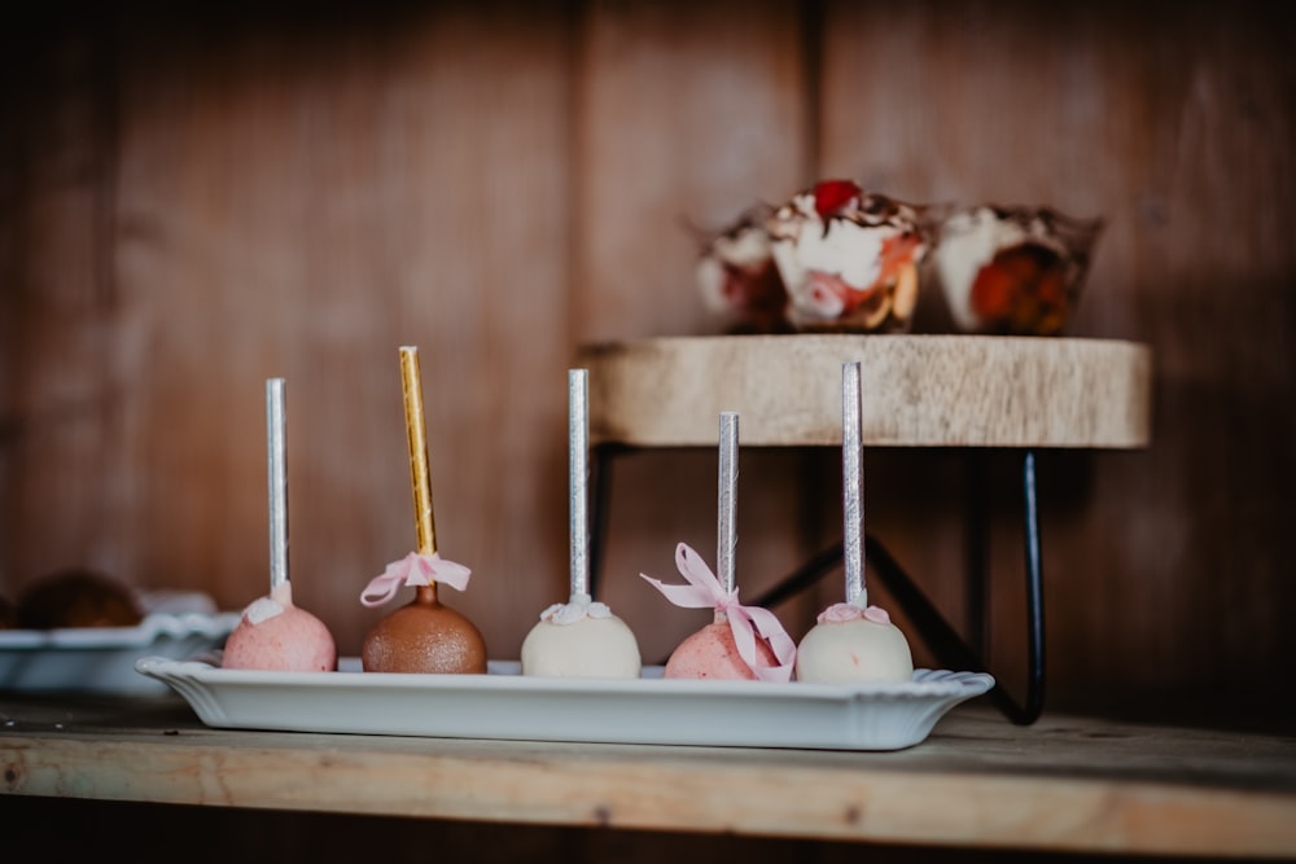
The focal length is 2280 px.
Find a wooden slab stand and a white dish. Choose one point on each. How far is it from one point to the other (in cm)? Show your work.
Wooden slab stand: pixel (891, 389), depth ≈ 86.7 cm
White dish: pixel (570, 709), depth ≈ 80.0 cm
Offset in the image plane ≈ 16.5 cm
Depth offset = 86.7 − 80.0 = 6.7 cm
Distance = √(offset in the image plane² + depth offset²) = √(16.5² + 6.7²) = 17.8 cm
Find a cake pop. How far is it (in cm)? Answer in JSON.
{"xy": [423, 571], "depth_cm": 84.2}
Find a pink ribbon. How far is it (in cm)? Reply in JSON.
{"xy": [734, 612], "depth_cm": 81.0}
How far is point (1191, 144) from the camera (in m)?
1.055
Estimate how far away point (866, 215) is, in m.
0.880
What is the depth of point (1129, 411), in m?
0.893
